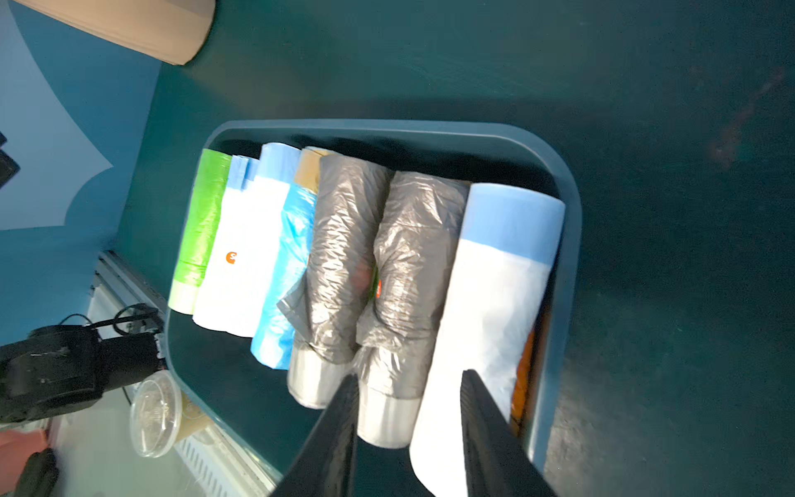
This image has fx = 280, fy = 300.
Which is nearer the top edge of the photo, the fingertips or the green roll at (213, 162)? the green roll at (213, 162)
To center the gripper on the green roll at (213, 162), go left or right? left
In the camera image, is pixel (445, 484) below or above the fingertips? below
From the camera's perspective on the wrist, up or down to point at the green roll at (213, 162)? up
